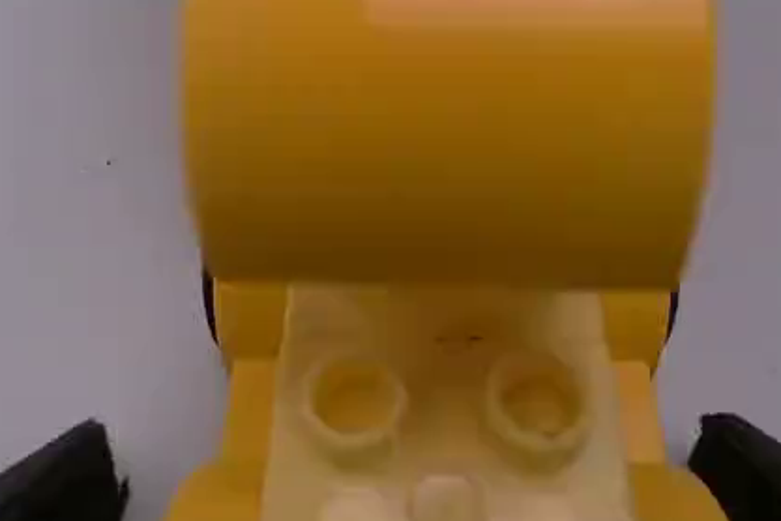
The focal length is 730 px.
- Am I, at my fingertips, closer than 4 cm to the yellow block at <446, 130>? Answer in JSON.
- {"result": false}
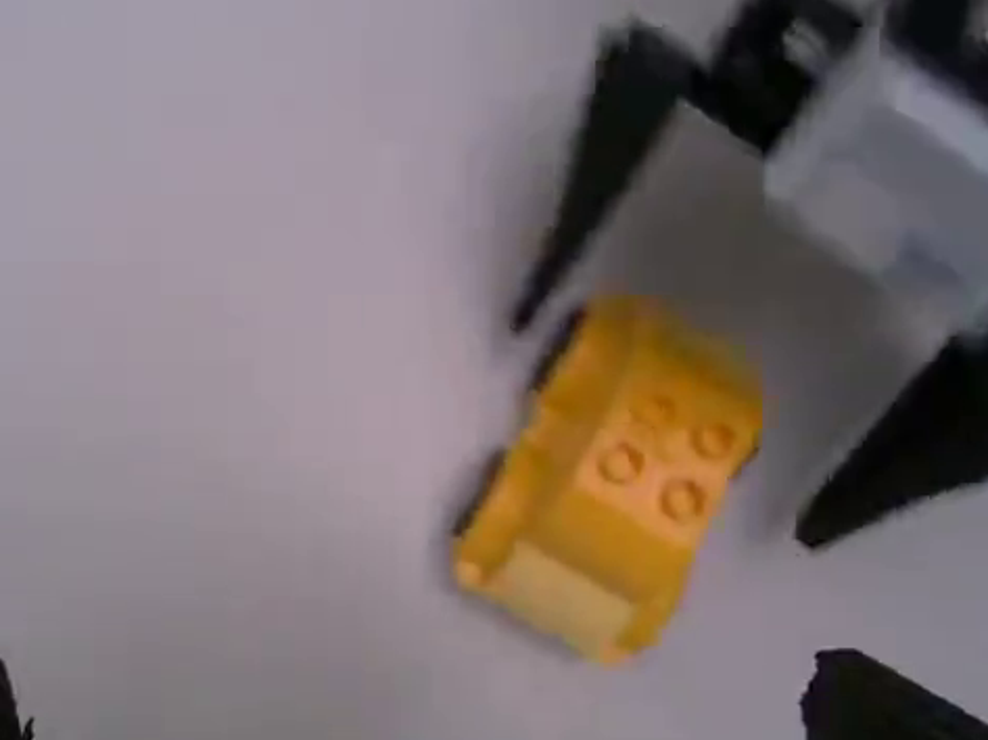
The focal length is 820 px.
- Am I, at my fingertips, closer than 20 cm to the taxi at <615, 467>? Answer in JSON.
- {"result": true}
